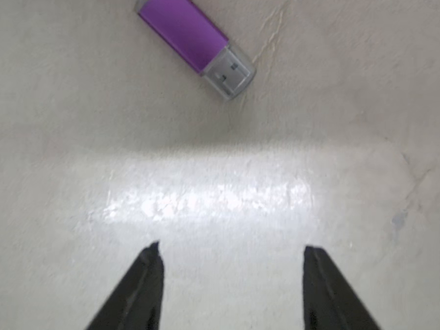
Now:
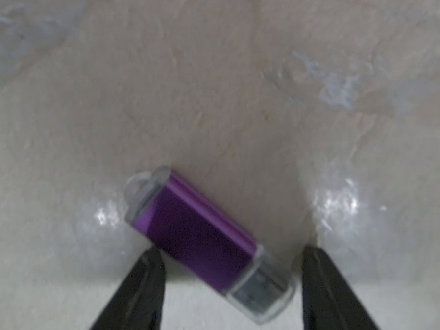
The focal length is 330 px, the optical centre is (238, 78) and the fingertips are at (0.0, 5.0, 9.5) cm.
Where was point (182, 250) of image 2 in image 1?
[172, 36]
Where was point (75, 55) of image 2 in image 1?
out of view
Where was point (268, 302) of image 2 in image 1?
[236, 82]
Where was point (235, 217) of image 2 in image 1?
[214, 21]
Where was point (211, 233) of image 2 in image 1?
[195, 22]
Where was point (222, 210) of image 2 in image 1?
[204, 15]
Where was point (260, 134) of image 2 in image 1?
out of view
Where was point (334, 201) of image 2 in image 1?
[285, 13]
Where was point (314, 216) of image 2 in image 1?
[270, 25]
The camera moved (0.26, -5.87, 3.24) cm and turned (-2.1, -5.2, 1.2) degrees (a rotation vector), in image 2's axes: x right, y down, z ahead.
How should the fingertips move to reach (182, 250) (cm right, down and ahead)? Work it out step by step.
In image 1: (172, 36)
Lens distortion: small
With the camera's turn undone = (172, 36) rotated by (2.1, 5.2, -1.2) degrees = (201, 25)
Parallax in y = 25 - 250 = -225 px
Pixels from centre = 25 - 78 = -53 px
Depth = (focal length * move down - pixels from centre * move ahead) / parallax = (330 * (-5.87) - (-53) * 3.24) / (-225) = (-1937.1 - (-171.72)) / (-225) = -1765.38 / (-225) = 7.8 cm
Right of the camera: about -1.3 cm
Down from the camera: about 3.9 cm
Offset = (right, down, depth) - fingertips = (-1.3, 3.9, 7.8) - (0.0, 5.0, 9.5) = (-1.3, -1.1, -1.7) cm
If I closed now, would that point be between the fingertips? no
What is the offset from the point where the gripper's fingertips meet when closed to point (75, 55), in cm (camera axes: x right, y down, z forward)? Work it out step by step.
In image 1: out of view, so can't triangulate
Depth by eye: about 8.0 cm
Right of the camera = (x - centre x) * depth / focal length = (75 - 238) * 8.0 / 330 = -4.0 cm
Down from the camera = (y - centre y) * depth / focal length = (55 - 78) * 8.0 / 330 = -0.6 cm
Offset = (right, down, depth) - fingertips = (-4.0, -0.6, 8.0) - (0.0, 5.0, 9.5) = (-4.0, -5.6, -1.5) cm
If I closed now, would that point be between the fingertips? no
